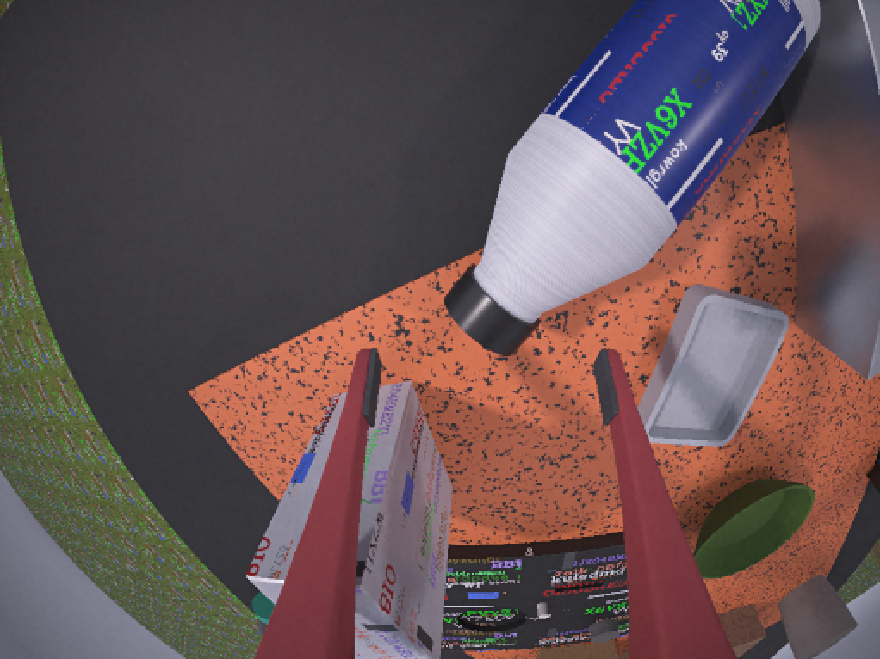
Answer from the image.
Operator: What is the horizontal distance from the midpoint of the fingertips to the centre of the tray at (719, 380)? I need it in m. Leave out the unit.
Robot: 0.114
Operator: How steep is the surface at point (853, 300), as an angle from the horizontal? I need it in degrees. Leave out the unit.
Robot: 90
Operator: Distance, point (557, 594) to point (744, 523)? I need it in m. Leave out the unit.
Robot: 0.145
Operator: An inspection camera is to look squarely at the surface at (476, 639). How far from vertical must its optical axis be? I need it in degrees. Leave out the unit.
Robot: 2
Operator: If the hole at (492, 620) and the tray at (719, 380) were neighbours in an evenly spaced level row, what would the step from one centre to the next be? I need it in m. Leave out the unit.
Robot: 0.248
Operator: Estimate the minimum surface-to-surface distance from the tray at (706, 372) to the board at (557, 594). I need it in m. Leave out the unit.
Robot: 0.079
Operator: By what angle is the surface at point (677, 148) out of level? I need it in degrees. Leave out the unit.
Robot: 5
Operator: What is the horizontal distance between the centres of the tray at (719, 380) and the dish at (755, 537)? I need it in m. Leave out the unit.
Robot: 0.149
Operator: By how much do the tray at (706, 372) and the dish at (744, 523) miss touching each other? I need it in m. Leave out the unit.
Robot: 0.055
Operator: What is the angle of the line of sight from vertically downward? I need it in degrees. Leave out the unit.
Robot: 26
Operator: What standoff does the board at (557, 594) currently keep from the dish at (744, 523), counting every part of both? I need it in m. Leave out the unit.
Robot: 0.012
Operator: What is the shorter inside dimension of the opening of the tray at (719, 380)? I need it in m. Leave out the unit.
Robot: 0.053
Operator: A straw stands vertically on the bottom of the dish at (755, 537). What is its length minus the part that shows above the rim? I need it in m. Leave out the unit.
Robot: 0.020
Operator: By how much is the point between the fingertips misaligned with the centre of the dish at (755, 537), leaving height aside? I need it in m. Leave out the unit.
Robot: 0.247
